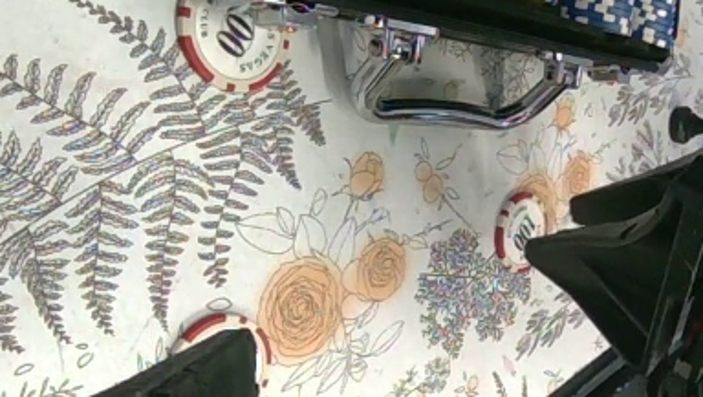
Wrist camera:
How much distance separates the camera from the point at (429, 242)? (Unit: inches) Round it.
Around 13 in.
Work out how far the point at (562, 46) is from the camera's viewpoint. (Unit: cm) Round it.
Around 33 cm.
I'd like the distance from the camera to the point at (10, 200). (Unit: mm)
Around 229 mm.
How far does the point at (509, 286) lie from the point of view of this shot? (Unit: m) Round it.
Around 0.39 m.
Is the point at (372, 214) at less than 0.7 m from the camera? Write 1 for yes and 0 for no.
1
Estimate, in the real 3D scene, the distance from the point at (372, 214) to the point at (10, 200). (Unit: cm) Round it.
Around 13 cm.
